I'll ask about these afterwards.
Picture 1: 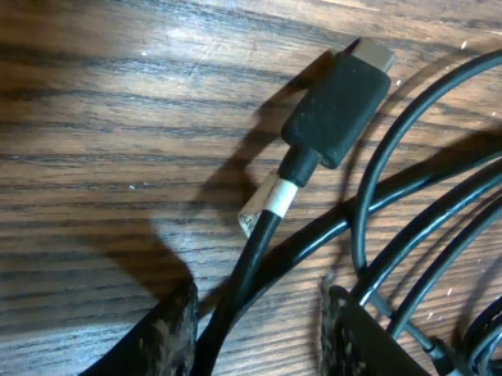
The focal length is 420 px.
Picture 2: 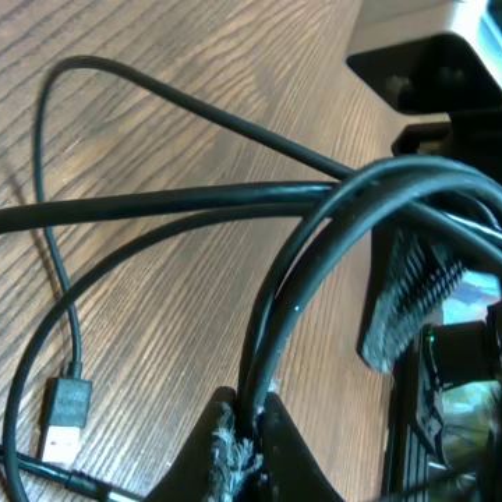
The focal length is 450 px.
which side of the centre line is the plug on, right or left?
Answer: left
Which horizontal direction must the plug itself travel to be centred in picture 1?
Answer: left
